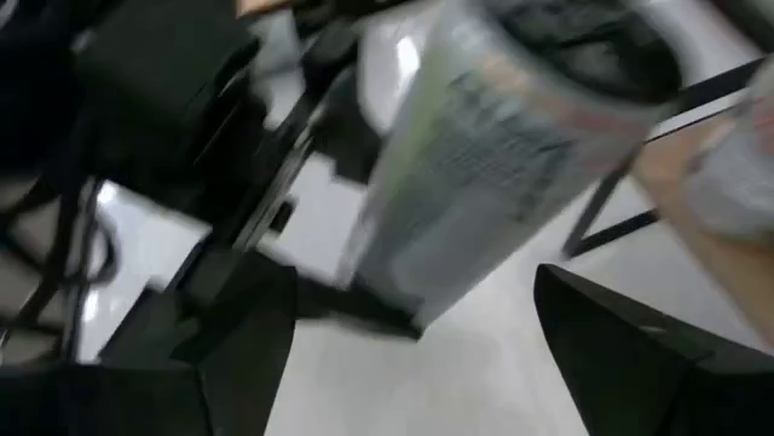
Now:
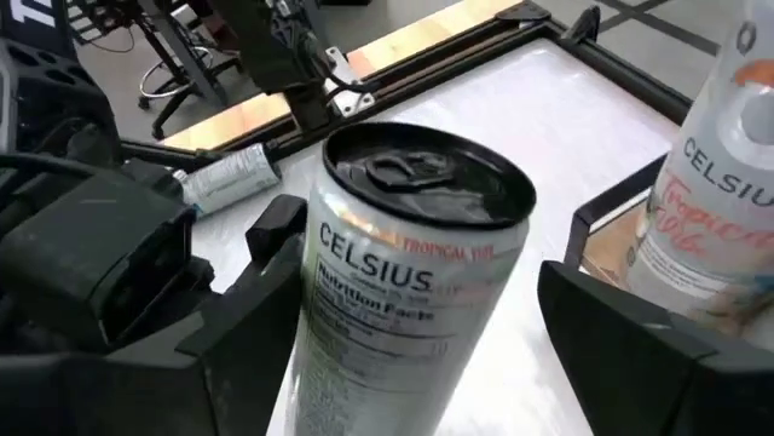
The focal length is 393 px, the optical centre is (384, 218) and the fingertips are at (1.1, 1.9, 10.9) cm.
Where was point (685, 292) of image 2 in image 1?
[757, 206]
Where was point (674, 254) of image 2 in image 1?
[757, 160]
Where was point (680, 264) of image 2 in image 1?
[760, 171]
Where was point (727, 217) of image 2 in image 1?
out of view
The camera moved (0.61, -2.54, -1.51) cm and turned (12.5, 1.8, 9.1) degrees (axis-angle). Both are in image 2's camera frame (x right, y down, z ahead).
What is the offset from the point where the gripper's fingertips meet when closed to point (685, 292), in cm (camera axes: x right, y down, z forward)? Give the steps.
In image 1: (757, 206)
Lens distortion: small
Corrected for the turn = (757, 206) rotated by (-12.5, -1.8, -9.1) degrees = (735, 234)
Shift in y = 234 − 292 = -58 px
Pixels from centre = 234 − 218 = 16 px
Depth = (focal length × move down − pixels from centre × move ahead) ÷ shift = (393 × (-2.54) − 16 × (-1.51)) ÷ (-58) = (-998.22 − (-24.16)) ÷ (-58) = -974.06 ÷ (-58) = 16.8 cm
Right of the camera = (x − centre x) × depth ÷ focal length = (685 − 384) × 16.8 ÷ 393 = 12.9 cm
Down from the camera = (y − centre y) × depth ÷ focal length = (292 − 218) × 16.8 ÷ 393 = 3.2 cm
Offset = (right, down, depth) − fingertips = (12.9, 3.2, 16.8) − (1.1, 1.9, 10.9) = (11.8, 1.3, 5.9) cm
Between the fingers? no
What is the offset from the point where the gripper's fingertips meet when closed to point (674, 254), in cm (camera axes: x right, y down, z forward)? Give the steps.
In image 1: (757, 160)
Lens distortion: small
Corrected for the turn = (757, 160) rotated by (-12.5, -1.8, -9.1) degrees = (720, 192)
Shift in y = 192 − 254 = -62 px
Pixels from centre = 192 − 218 = -26 px
Depth = (focal length × move down − pixels from centre × move ahead) ÷ shift = (393 × (-2.54) − (-26) × (-1.51)) ÷ (-62) = (-998.22 − 39.26) ÷ (-62) = -1037.48 ÷ (-62) = 16.7 cm
Right of the camera = (x − centre x) × depth ÷ focal length = (674 − 384) × 16.7 ÷ 393 = 12.3 cm
Down from the camera = (y − centre y) × depth ÷ focal length = (254 − 218) × 16.7 ÷ 393 = 1.5 cm
Offset = (right, down, depth) − fingertips = (12.3, 1.5, 16.7) − (1.1, 1.9, 10.9) = (11.2, -0.4, 5.8) cm
Between the fingers? no
